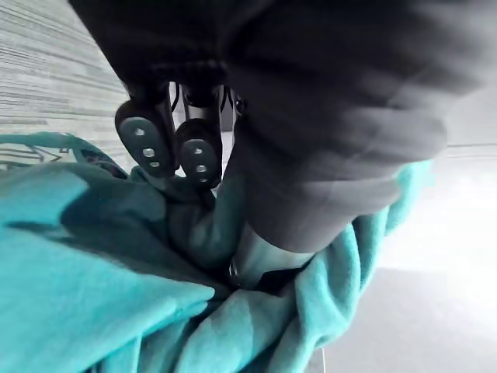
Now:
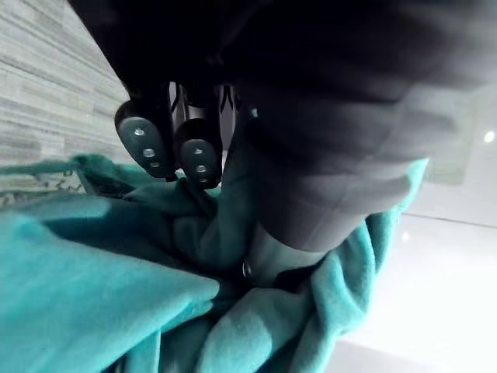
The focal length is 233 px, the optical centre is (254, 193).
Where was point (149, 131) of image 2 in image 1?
on the gripper
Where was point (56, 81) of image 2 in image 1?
hidden
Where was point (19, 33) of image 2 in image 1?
[95, 98]
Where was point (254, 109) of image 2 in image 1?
on the gripper
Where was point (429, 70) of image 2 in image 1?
on the gripper
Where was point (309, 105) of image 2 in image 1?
on the gripper
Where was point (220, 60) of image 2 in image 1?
on the gripper
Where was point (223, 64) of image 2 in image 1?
on the gripper
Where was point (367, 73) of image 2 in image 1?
on the gripper
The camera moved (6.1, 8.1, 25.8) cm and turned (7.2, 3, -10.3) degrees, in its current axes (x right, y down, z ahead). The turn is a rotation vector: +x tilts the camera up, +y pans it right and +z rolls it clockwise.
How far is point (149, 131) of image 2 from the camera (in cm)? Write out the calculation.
Match in image 1: it moves with the camera, so can't triangulate
Depth ≈ 9.0 cm
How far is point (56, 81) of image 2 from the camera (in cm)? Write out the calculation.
Match in image 1: hidden, so can't triangulate
Depth ≈ 70.1 cm
